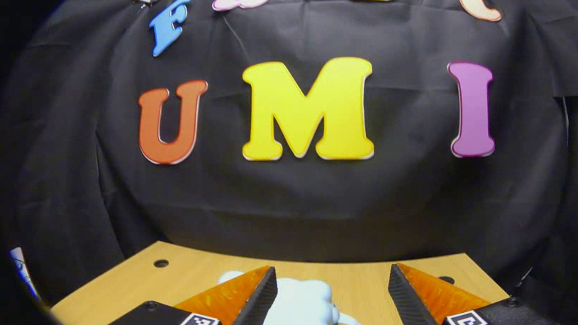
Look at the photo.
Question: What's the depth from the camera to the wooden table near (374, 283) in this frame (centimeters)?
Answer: 47 cm

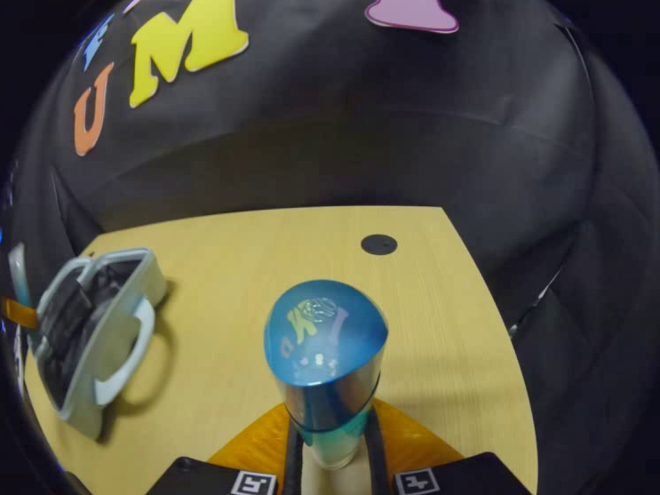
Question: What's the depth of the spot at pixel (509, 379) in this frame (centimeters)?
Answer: 23 cm

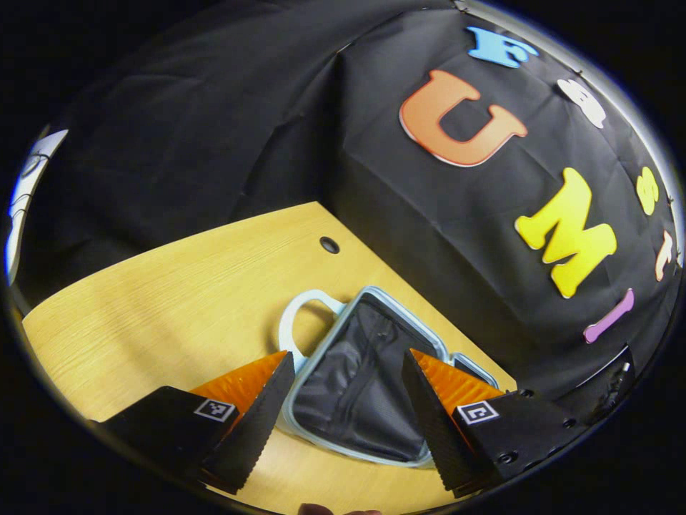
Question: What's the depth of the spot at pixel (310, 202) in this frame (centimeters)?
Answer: 59 cm

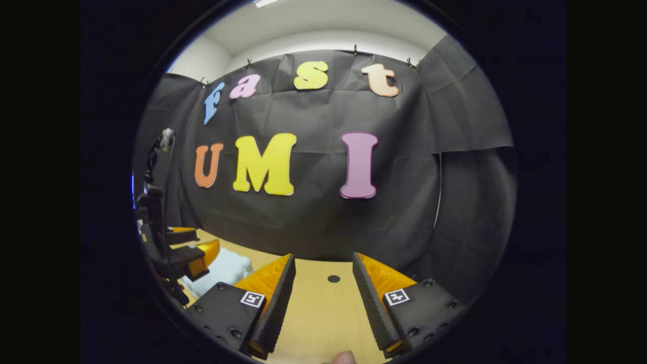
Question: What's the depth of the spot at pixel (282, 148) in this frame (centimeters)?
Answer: 72 cm

